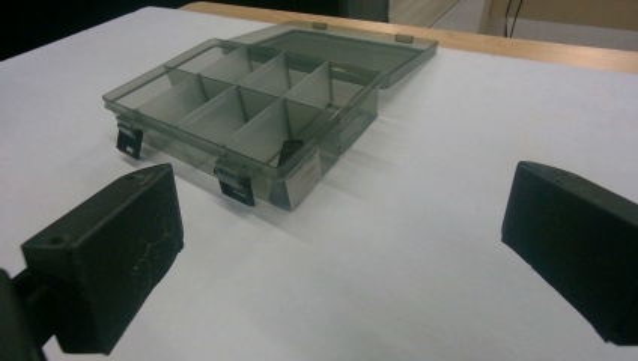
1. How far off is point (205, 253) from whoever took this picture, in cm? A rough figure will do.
20
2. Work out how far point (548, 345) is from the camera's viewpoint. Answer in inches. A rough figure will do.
6
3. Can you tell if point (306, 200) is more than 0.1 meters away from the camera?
Yes.
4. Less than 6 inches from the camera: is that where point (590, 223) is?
Yes.
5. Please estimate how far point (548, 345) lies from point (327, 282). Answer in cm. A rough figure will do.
10
